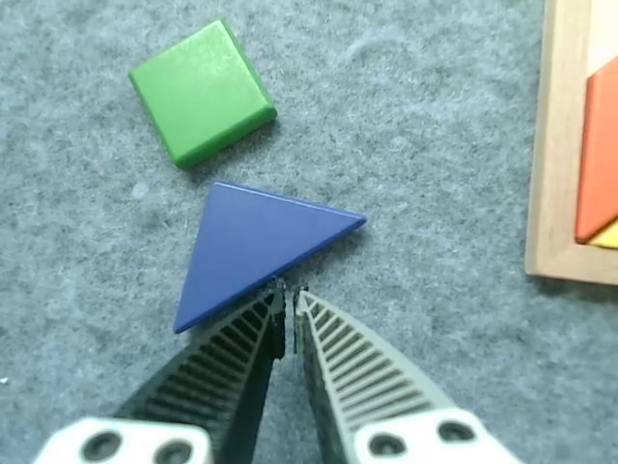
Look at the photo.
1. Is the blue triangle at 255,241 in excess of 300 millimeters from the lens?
No
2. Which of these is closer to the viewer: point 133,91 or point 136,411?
Point 136,411
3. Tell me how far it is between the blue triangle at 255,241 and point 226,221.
Approx. 11 millimeters
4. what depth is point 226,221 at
Approx. 129 millimeters
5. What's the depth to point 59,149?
Approx. 146 millimeters
